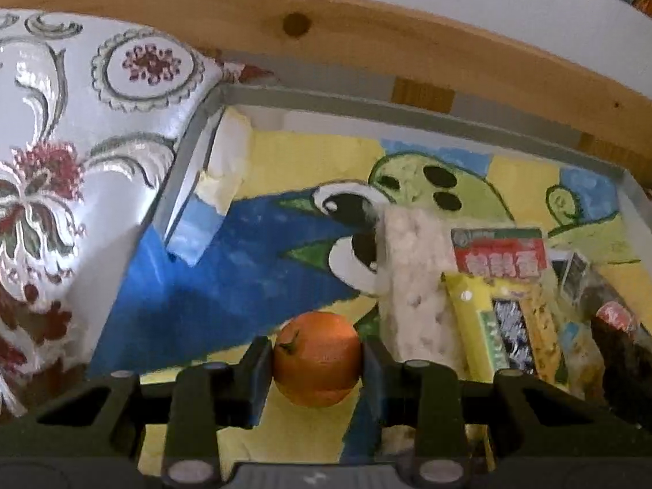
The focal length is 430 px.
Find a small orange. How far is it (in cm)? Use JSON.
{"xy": [317, 356], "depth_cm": 13.0}
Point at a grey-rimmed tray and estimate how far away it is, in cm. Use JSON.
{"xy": [427, 115], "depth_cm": 29.4}
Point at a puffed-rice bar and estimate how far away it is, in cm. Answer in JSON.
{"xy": [414, 282], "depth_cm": 19.1}
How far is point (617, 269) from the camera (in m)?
0.27
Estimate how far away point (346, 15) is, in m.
0.28
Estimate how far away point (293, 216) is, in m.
0.25
